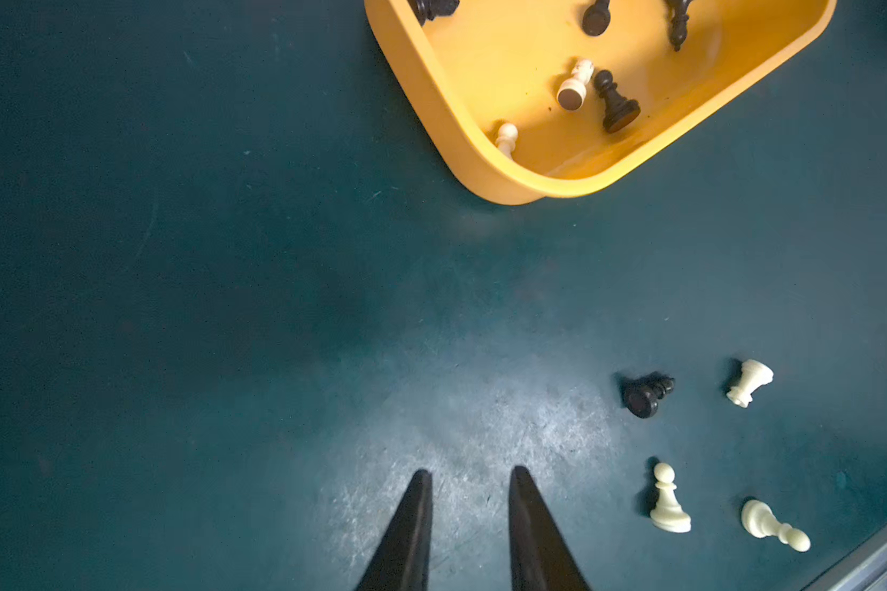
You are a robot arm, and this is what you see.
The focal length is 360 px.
camera to the white pawn at column 761, row 523 distance pls
Options: 18.4 inches | 13.0 inches | 9.1 inches
Answer: 9.1 inches
Which way, and how far, should the hand shift sideways to be centered on the white pawn at column 761, row 523?
Options: 7.4 inches to the right | 7.4 inches to the left
Answer: 7.4 inches to the right
From the wrist camera's point of view, how high or low is the white pawn at column 761, row 523 relative to the gripper's aim?
Options: 5.5 inches down | 5.5 inches up
Answer: 5.5 inches down
